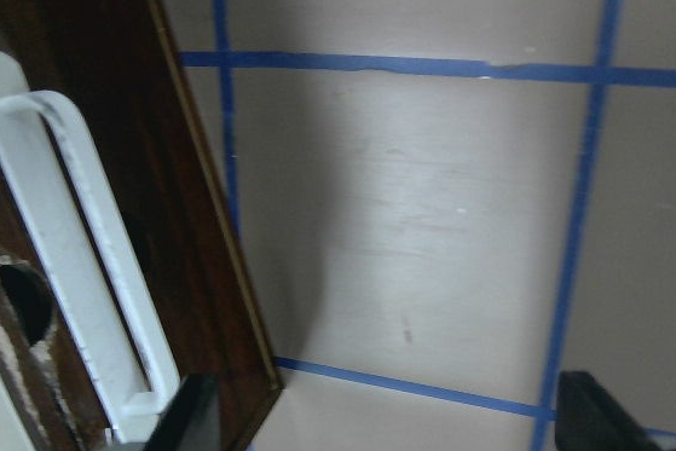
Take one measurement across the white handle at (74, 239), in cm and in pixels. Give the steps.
Actual size ~ 4.0 cm
Edges: (39, 255), (122, 220)
Size in pixels = sqrt((122 - 39)**2 + (255 - 220)**2) = 90 px
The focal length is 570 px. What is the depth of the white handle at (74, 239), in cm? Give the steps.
Depth = focal length * actual size / size in pixels = 570 * 4.0 / 90 = 25.3 cm
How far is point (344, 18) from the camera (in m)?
0.353
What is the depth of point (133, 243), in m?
0.325
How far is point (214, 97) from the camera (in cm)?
39.4
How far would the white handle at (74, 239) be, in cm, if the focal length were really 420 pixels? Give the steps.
Depth = focal length * actual size / size in pixels = 420 * 4.0 / 90 = 18.7 cm
